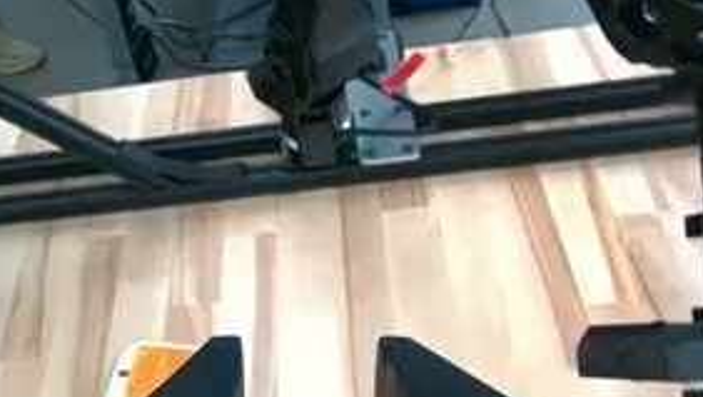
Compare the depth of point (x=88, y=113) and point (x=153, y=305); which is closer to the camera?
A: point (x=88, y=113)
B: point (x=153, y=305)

B: point (x=153, y=305)

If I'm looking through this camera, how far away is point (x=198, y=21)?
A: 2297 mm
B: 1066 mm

A: 2297 mm

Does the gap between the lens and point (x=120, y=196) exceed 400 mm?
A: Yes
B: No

A: Yes

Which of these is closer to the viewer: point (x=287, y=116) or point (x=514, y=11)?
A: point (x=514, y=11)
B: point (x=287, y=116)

B: point (x=287, y=116)

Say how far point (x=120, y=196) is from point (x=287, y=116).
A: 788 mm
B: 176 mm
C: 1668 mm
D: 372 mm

B: 176 mm

